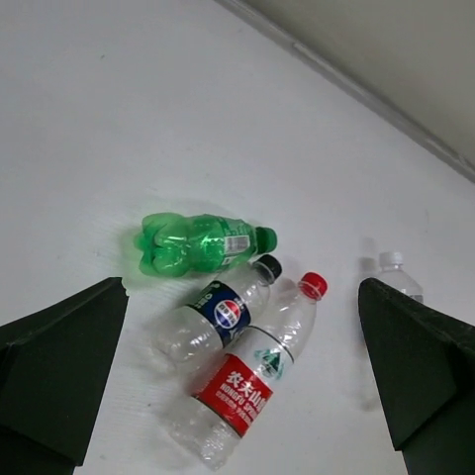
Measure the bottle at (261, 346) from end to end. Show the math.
Actual size ≈ 22.1 cm
Edges: (189, 449), (313, 273)
Apparent size = sqrt((313 - 189)^2 + (449 - 273)^2) = 215 px
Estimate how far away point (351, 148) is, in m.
0.576
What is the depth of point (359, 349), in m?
0.517
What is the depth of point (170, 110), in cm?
43.2
